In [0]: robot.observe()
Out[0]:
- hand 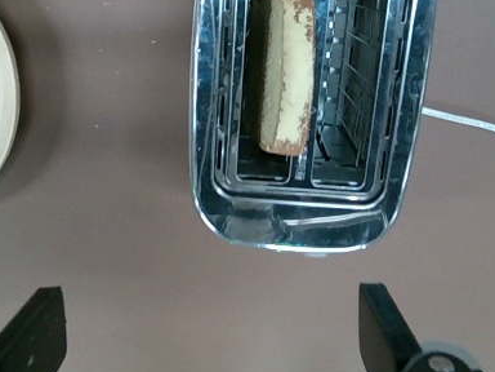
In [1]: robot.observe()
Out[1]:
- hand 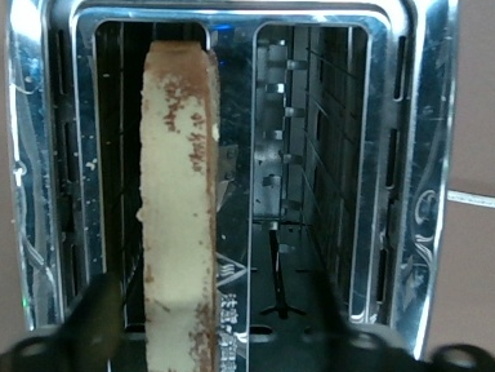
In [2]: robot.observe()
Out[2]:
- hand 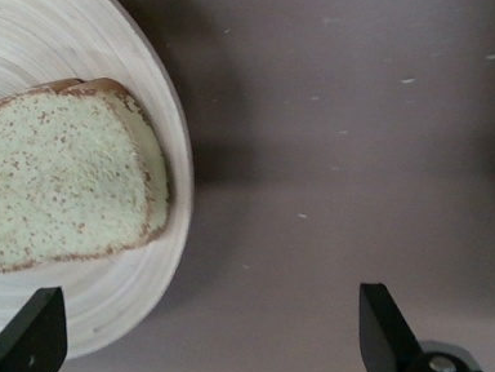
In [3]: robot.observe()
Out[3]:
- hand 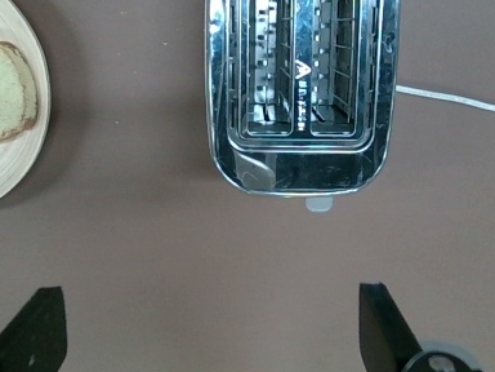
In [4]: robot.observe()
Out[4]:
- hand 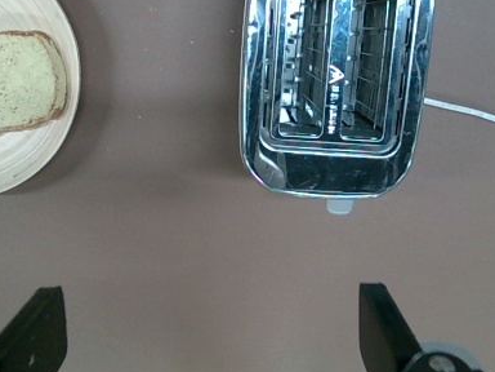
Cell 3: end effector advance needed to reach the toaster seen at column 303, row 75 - 25.0 centimetres
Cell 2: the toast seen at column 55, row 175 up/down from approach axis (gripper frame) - 0.4 centimetres up
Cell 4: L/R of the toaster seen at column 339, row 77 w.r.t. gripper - right
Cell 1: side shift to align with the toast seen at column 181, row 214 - 0.6 centimetres left
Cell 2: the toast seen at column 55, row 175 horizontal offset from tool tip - 10.5 centimetres left
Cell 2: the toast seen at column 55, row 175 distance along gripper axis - 14.7 centimetres
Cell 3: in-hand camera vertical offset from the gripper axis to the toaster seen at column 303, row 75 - 6.1 centimetres up
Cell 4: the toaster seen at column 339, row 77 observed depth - 41.6 centimetres
